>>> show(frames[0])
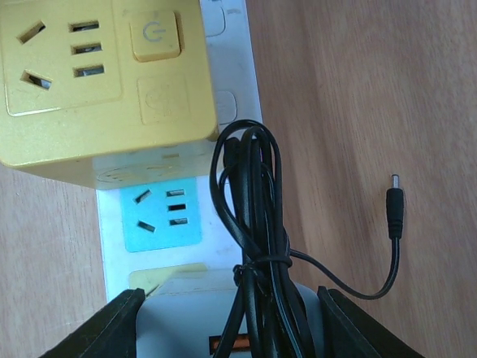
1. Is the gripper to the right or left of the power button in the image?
Right.
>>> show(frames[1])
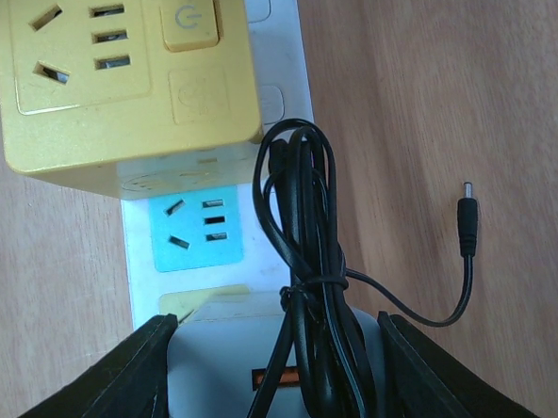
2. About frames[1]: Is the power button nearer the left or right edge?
Left.
